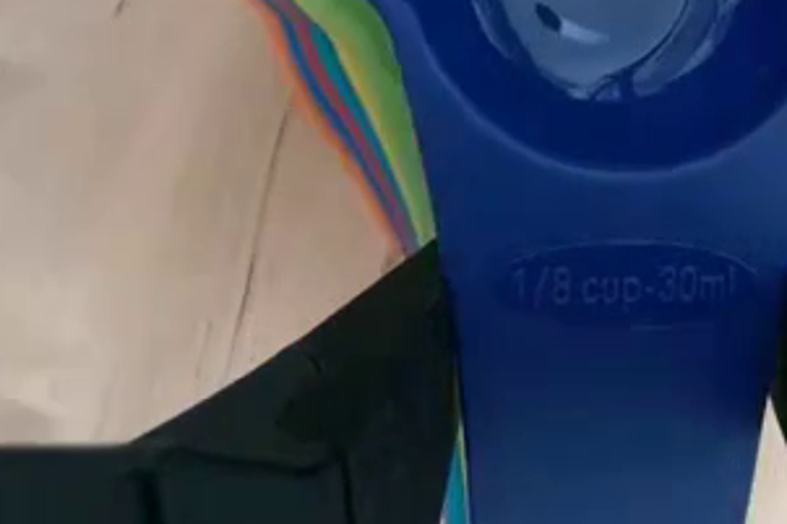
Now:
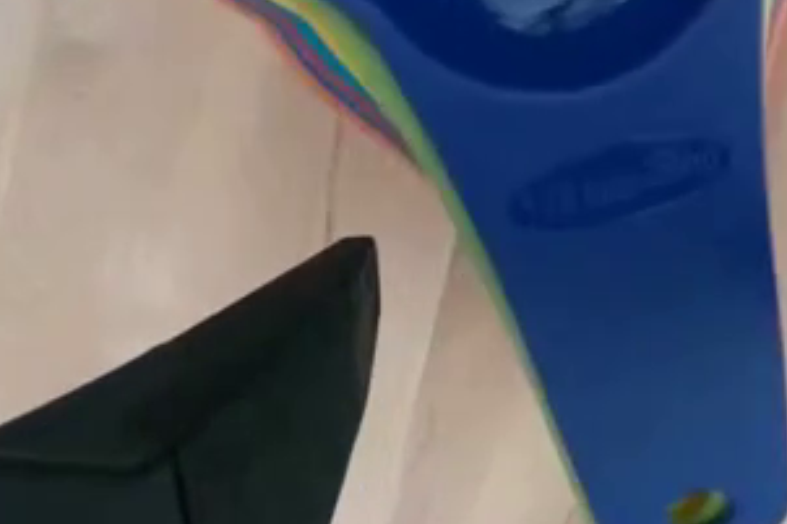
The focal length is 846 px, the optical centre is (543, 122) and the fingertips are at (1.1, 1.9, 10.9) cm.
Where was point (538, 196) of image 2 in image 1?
[530, 278]
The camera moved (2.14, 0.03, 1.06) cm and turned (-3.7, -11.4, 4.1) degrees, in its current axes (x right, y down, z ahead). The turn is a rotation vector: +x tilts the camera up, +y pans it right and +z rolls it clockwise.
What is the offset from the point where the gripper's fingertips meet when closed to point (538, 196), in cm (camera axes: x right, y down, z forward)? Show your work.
Match in image 1: (530, 278)
Lens distortion: small
With the camera's turn undone = (530, 278) rotated by (3.7, 11.4, -4.1) degrees = (709, 219)
Parallax in x = 709 - 538 = 171 px
Pixels from centre = 709 - 543 = 166 px
Depth = (focal length * move right - pixels from centre * move ahead) / parallax = (846 * 2.14 - 166 * 1.06) / 171 = (1810.44 - 175.96) / 171 = 1634.48 / 171 = 9.6 cm
Right of the camera = (x - centre x) * depth / focal length = (538 - 543) * 9.6 / 846 = -0.1 cm
Down from the camera = (y - centre y) * depth / focal length = (196 - 122) * 9.6 / 846 = 0.8 cm
Offset = (right, down, depth) - fingertips = (-0.1, 0.8, 9.6) - (1.1, 1.9, 10.9) = (-1.2, -1.1, -1.3) cm
Between the fingers? maybe
